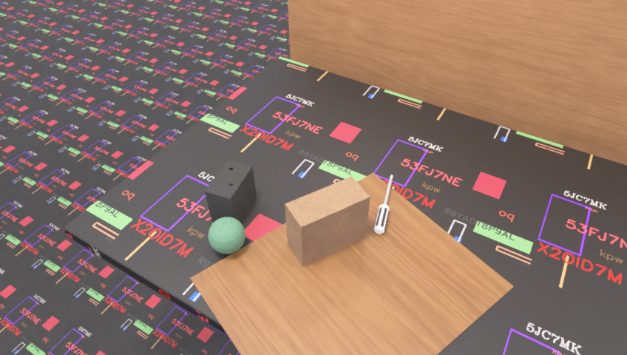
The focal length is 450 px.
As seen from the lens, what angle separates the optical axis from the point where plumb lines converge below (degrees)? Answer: 45°
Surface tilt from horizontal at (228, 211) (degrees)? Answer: 90°
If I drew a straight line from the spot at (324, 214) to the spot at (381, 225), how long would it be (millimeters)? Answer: 130 millimeters
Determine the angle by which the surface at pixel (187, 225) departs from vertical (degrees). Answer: 90°
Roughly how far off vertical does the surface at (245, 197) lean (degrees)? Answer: 0°
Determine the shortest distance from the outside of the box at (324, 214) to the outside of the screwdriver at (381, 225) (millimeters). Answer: 17 millimeters
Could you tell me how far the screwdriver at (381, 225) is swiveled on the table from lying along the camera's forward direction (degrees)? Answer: 16°
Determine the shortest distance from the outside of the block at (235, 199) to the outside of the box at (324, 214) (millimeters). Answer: 91 millimeters
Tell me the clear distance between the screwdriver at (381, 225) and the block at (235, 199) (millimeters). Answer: 211 millimeters
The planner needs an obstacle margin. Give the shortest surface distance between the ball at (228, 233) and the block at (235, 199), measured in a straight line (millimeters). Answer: 6 millimeters
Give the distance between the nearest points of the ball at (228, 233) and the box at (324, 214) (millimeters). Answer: 65 millimeters
